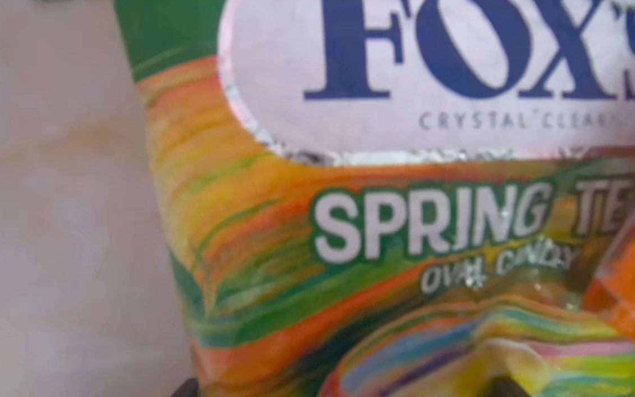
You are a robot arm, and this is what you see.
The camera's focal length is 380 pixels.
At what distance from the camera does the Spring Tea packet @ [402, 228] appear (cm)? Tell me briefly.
The camera sees the Spring Tea packet @ [402, 228] at a depth of 6.2 centimeters.
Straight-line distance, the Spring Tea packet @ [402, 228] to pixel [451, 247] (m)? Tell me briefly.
The Spring Tea packet @ [402, 228] and pixel [451, 247] are 0.010 meters apart.
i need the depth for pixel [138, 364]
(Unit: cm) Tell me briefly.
In this image, the depth of pixel [138, 364] is roughly 10.4 centimeters.
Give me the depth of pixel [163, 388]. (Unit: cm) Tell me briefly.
The z-distance from the camera to pixel [163, 388] is 10.6 centimeters.
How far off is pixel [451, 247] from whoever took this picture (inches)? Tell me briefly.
The distance between the lens and pixel [451, 247] is 2.5 inches.
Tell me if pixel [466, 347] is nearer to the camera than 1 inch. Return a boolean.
False
